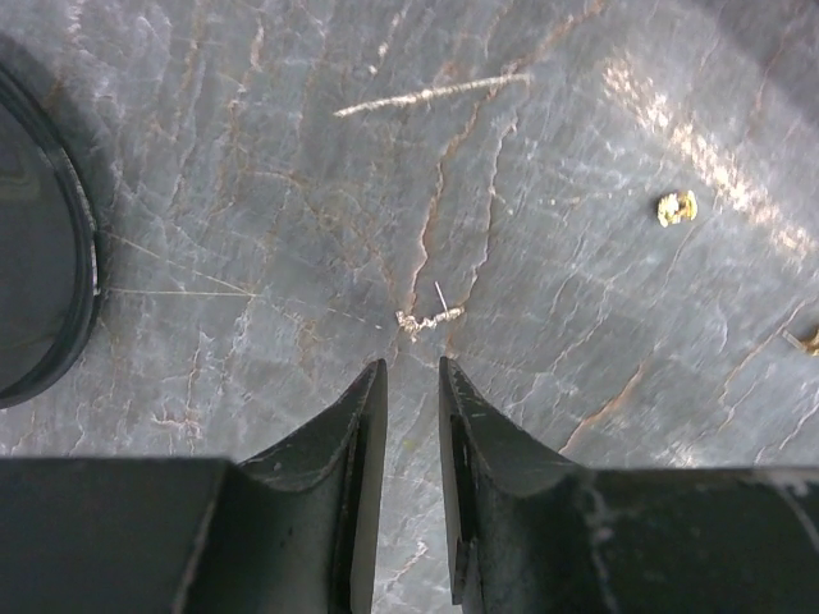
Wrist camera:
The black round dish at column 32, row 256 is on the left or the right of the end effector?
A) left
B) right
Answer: A
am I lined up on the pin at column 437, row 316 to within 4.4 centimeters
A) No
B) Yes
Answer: B
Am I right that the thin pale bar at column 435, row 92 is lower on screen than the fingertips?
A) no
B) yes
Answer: A
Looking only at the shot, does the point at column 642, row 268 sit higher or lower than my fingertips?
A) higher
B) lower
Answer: A
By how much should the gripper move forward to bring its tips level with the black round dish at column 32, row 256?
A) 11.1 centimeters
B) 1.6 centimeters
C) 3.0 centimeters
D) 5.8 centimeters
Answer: D
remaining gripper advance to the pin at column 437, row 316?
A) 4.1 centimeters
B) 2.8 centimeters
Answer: A
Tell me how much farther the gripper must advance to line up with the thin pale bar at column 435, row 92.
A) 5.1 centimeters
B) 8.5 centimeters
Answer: B
